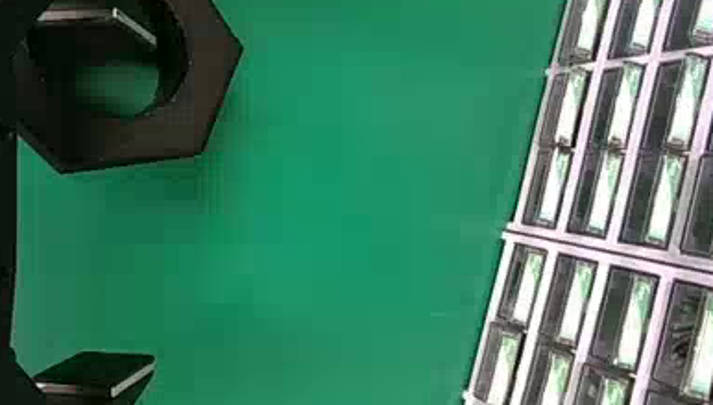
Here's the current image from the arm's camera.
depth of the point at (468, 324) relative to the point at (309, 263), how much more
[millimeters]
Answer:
102mm.
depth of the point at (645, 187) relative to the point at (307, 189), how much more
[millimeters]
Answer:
45mm.
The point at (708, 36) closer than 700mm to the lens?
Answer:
Yes
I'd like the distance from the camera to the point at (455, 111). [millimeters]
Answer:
334mm.
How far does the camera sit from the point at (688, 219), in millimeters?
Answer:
It's 289mm away.
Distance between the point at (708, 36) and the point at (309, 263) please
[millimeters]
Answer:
I get 345mm.
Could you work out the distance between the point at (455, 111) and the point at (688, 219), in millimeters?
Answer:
approx 186mm
